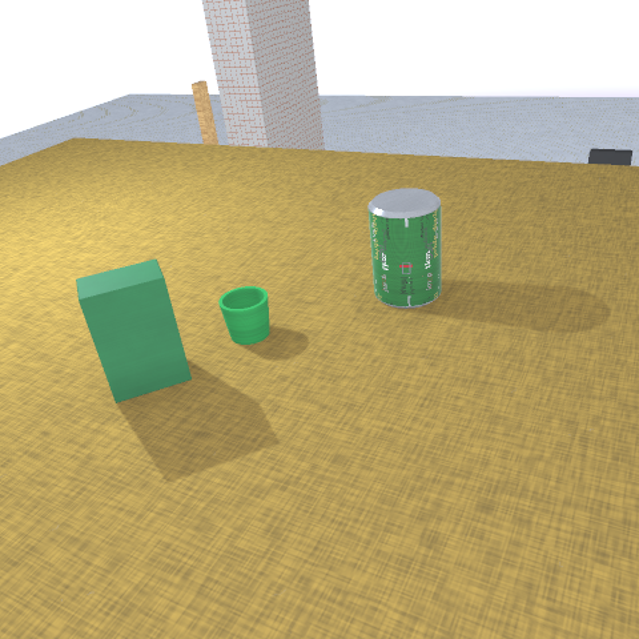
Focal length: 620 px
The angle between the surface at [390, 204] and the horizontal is 1 degree.
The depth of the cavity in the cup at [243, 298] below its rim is 3.7 cm.
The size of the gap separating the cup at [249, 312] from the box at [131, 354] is 4.7 cm.
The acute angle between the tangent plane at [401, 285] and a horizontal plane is 90 degrees.
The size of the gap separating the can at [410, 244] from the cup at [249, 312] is 11.8 cm.
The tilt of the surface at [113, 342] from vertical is 0 degrees.
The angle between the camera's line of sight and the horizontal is 31 degrees.
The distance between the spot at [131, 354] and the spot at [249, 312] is 12.0 cm.
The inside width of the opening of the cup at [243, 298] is 4.3 cm.
